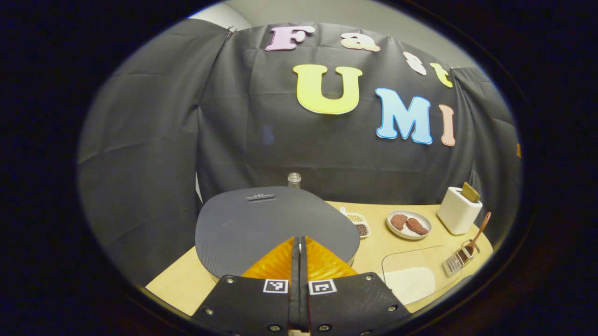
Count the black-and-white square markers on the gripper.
Two
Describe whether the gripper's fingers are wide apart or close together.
The gripper's fingers are close together.
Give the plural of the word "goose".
Geese
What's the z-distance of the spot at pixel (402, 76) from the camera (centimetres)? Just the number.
50.9
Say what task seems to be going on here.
It looks like a hand-held or robot gripper is about to handle food or kitchen items on a table.
